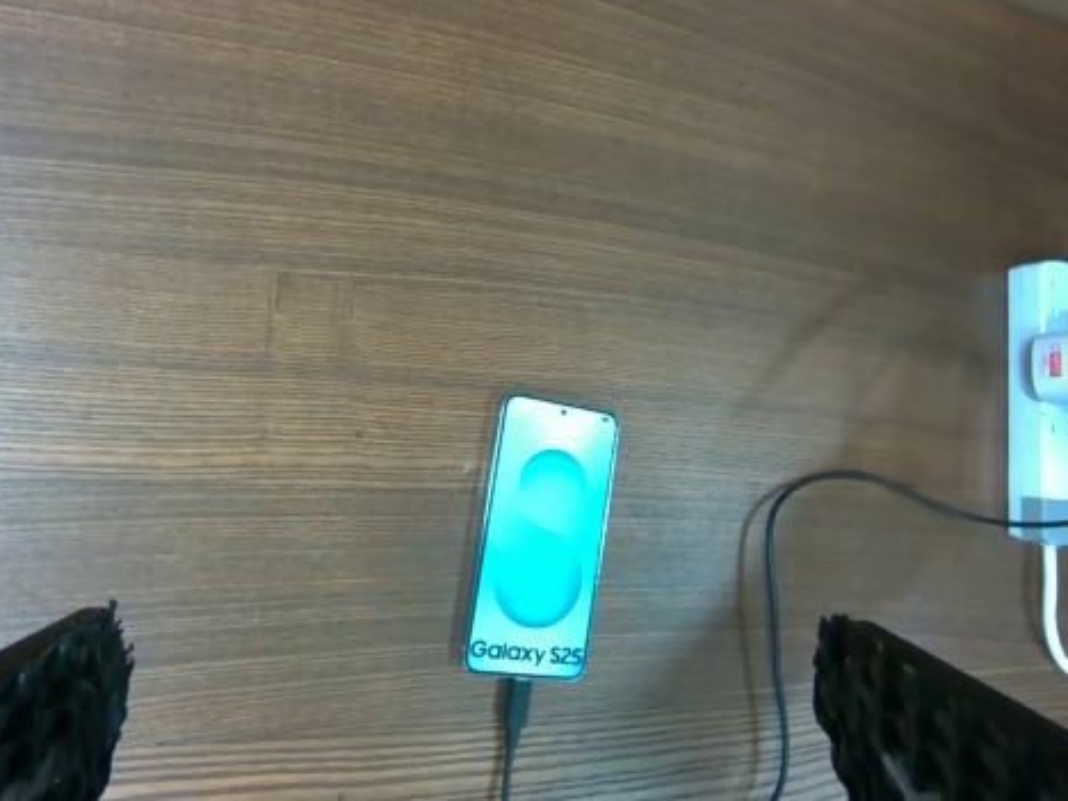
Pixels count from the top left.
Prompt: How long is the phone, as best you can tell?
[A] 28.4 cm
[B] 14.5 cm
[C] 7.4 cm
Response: [B]

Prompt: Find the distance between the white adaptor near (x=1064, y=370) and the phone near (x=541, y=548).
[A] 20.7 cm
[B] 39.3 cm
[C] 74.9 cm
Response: [B]

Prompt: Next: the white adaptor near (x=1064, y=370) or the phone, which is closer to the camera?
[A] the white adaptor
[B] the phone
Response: [B]

